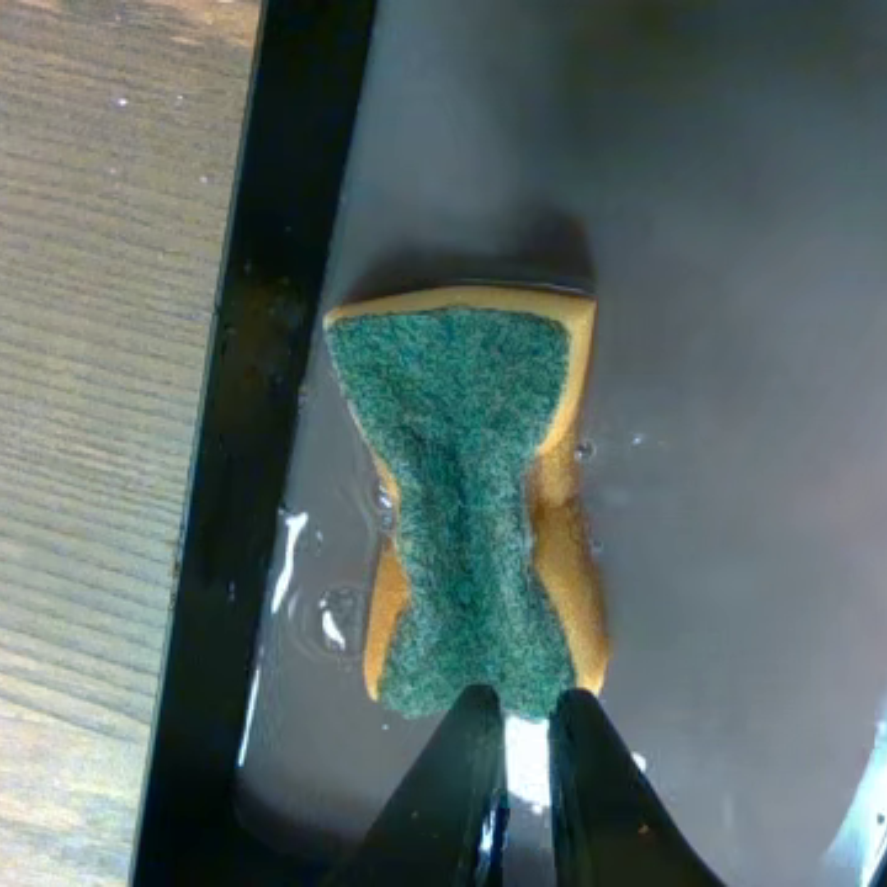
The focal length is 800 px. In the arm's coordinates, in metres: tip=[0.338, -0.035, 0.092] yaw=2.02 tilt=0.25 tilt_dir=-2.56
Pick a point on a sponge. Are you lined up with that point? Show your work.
Sponge: at (469, 533)
Going straight down, the gripper lands at: (532, 543)
Gap right in the image: about -0.013 m
Gap up in the image: about 0.002 m
Image right, in the arm's axes = (cos(yaw), sin(yaw)) = (cos(2.02), sin(2.02)) = (-0.434, 0.901)
Image up, in the arm's axes = (-sin(yaw), cos(yaw)) = (-0.901, -0.434)
Move = gap right * image right + gap up * image up = -0.013 * (-0.434, 0.901) + 0.002 * (-0.901, -0.434) = (0.004, -0.013) m
New position = tip + move = (0.338, -0.035) + (0.004, -0.013) = (0.342, -0.048) m
Length of the move = sqrt(0.004^2 + (-0.013)^2) = 0.014 m
Lined up (within 0.02 m)? 0.014 < 0.02, so yes
